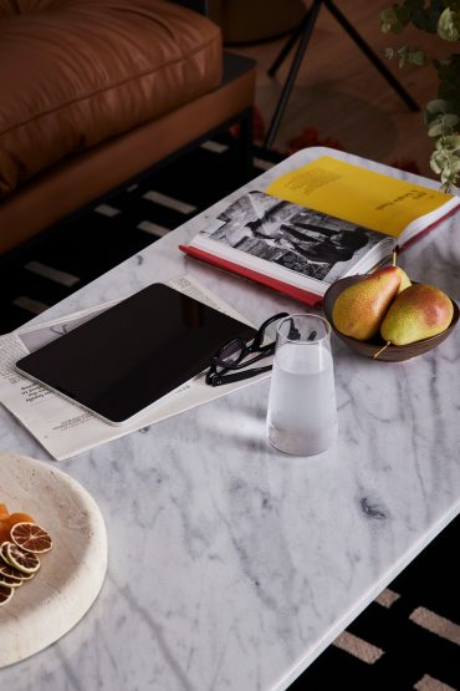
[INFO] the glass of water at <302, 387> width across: 0.06 m.
